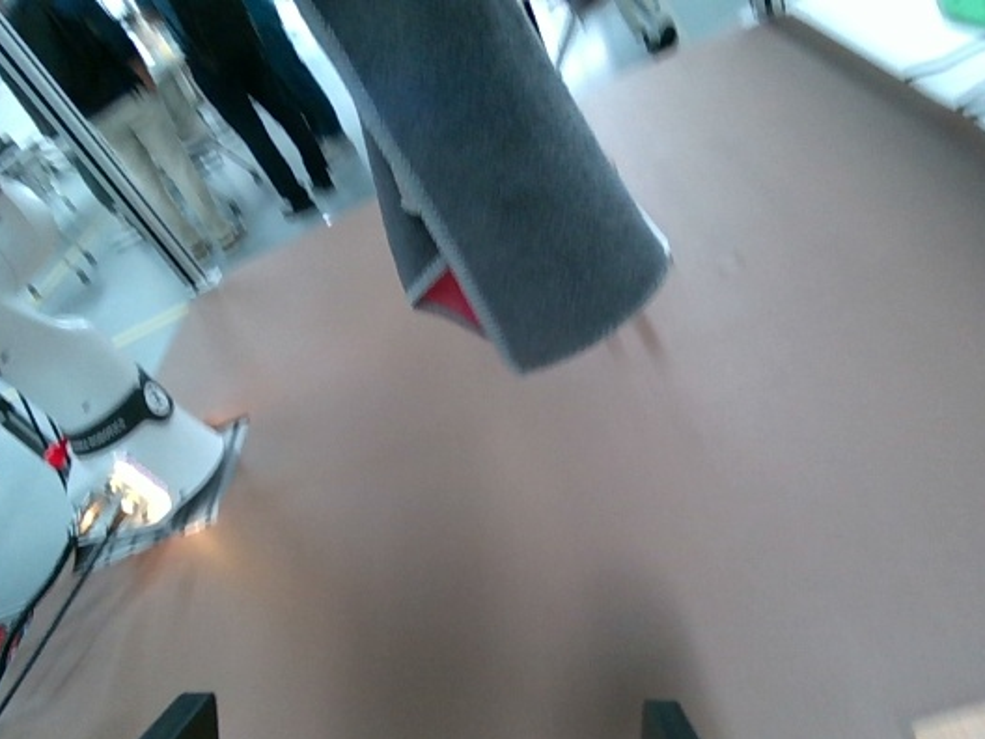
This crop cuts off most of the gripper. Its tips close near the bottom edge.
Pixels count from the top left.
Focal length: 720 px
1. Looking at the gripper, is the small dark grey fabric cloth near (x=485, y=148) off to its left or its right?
right
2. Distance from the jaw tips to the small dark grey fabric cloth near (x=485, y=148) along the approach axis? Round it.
around 13 cm
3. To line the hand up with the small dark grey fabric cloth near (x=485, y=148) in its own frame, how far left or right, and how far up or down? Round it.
right 1 cm / up 16 cm
